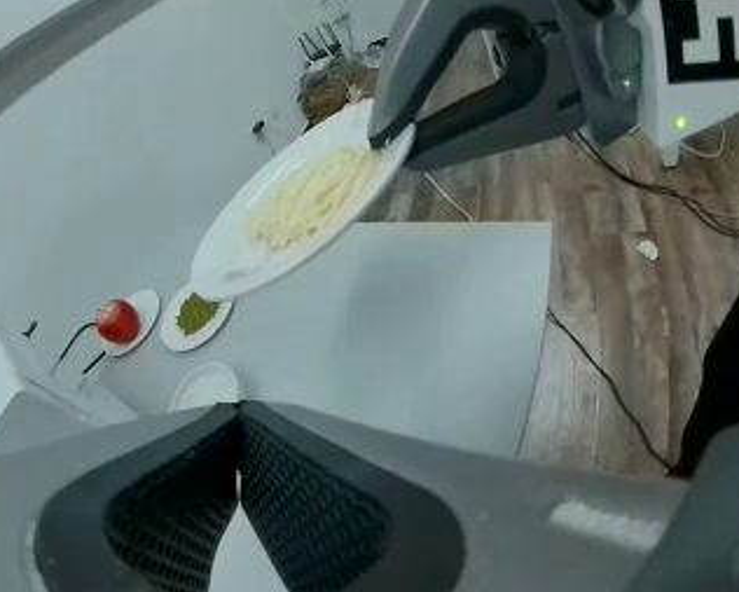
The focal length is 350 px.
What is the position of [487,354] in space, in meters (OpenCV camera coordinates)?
(0.114, 0.056, 0.358)

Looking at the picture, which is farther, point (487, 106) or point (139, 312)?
point (139, 312)

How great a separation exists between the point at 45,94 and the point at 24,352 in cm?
126.4

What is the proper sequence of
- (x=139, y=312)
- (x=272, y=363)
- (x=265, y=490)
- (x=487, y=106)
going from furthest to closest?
(x=139, y=312) > (x=272, y=363) > (x=487, y=106) > (x=265, y=490)

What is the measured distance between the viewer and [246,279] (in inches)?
5.59

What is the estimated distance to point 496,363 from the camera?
35.0 centimetres

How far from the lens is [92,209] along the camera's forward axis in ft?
3.48

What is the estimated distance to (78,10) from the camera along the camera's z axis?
2.655 ft

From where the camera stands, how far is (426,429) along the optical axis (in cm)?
33.6

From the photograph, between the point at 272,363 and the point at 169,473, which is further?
the point at 272,363

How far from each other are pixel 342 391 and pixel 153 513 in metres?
0.33

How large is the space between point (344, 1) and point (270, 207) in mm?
3426

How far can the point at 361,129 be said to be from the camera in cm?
18.7

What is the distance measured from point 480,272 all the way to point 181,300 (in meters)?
0.47

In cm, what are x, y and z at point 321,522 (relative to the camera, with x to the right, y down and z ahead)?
(-0.8, 5.1, 7.5)

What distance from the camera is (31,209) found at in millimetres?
843

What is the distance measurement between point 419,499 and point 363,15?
3544 millimetres

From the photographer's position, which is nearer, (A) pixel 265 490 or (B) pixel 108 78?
(A) pixel 265 490

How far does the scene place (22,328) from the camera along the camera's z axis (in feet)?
2.84

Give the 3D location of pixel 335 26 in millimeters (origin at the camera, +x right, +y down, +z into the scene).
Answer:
(-140, -2247, 2506)

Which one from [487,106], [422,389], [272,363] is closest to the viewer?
[487,106]

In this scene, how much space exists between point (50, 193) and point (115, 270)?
1.379ft

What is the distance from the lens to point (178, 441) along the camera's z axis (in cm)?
8.3
